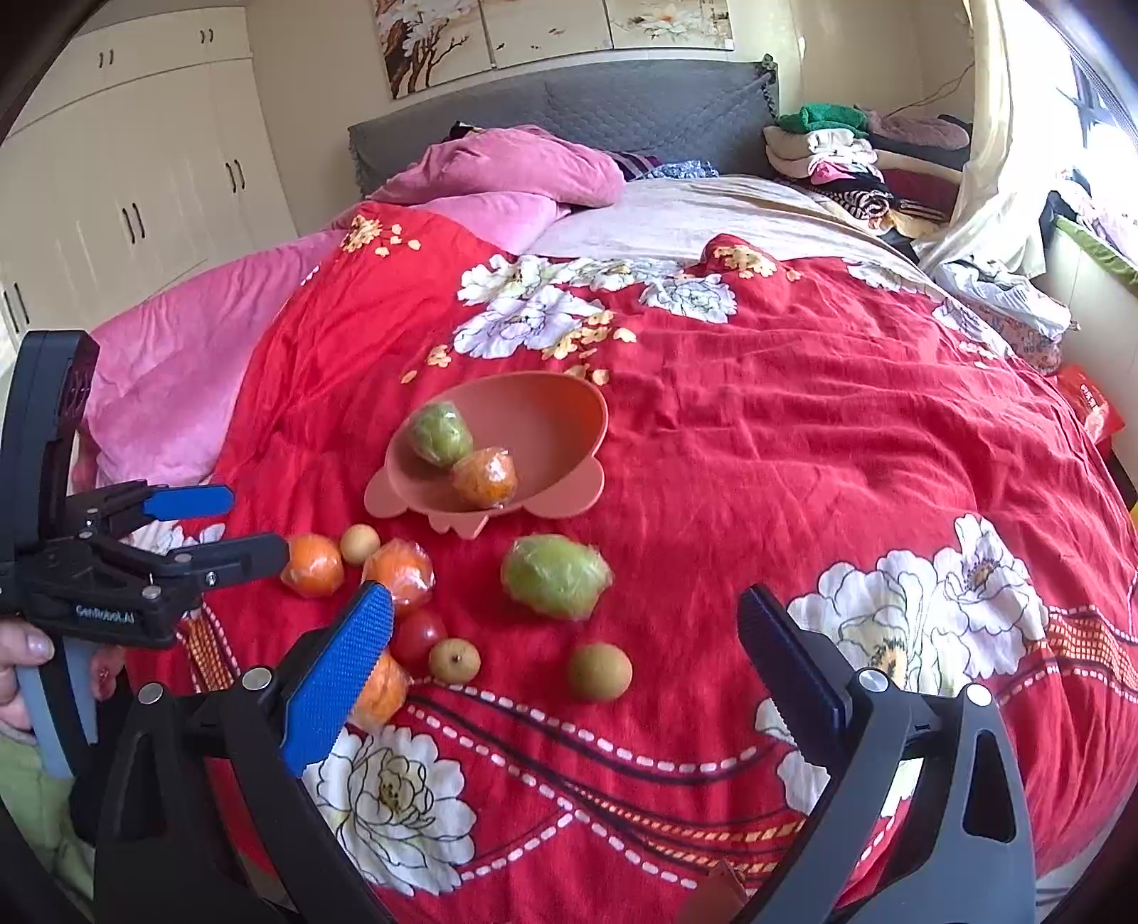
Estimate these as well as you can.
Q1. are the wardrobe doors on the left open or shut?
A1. Shut

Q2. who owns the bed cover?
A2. I can't tell who owns the bed cover from the photo.

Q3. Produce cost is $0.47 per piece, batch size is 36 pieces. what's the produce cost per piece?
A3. The produce cost is $0.47 per piece.

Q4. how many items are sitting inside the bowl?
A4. There are two items in the bowl.

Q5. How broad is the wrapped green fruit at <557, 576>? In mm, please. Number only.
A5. 46

